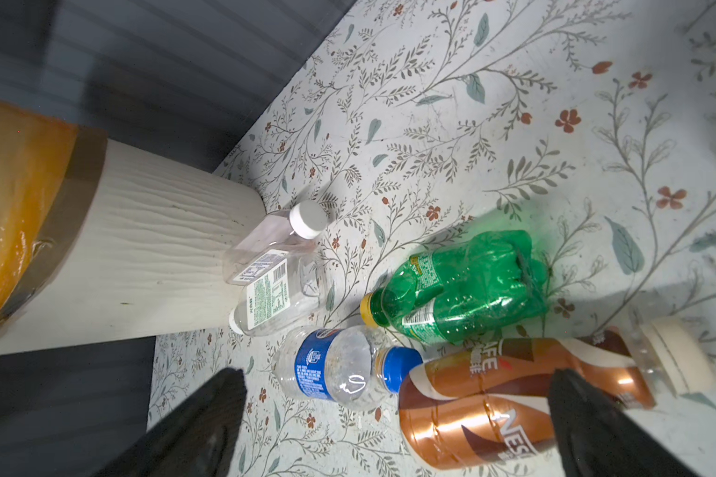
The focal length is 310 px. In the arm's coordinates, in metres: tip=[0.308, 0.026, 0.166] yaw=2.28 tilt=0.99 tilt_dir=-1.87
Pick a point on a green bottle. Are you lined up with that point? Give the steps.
Green bottle: at (465, 290)
Going straight down, the gripper lands at: (526, 357)
Gap right in the picture ≈ -0.035 m
Gap up in the picture ≈ 0.036 m
Picture right, in the arm's axes = (cos(yaw), sin(yaw)) = (cos(2.28), sin(2.28)) = (-0.651, 0.759)
Picture up, in the arm's axes = (-sin(yaw), cos(yaw)) = (-0.759, -0.651)
Move = gap right × picture right + gap up × picture up = -0.035 × (-0.651, 0.759) + 0.036 × (-0.759, -0.651) = (-0.005, -0.050) m
New position = tip + move = (0.308, 0.026) + (-0.005, -0.050) = (0.303, -0.024) m
Length of the move = √((-0.005)² + (-0.050)²) = 0.050 m
Lined up (within 0.02 m)? 0.050 ≥ 0.02, so no
